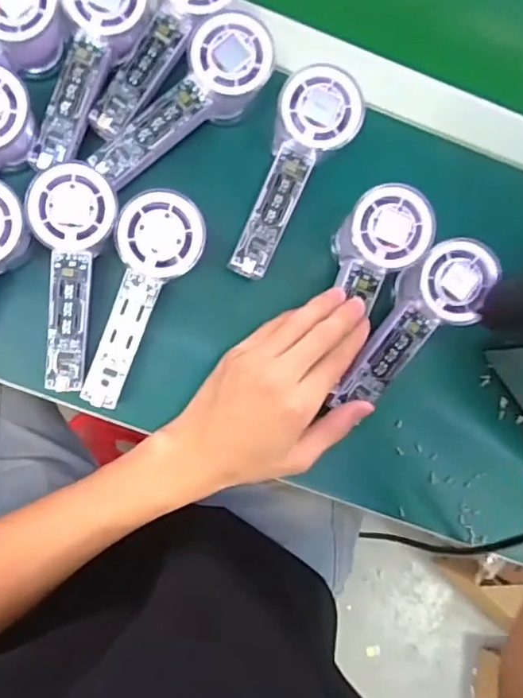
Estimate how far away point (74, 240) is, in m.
0.38
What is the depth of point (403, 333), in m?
0.39
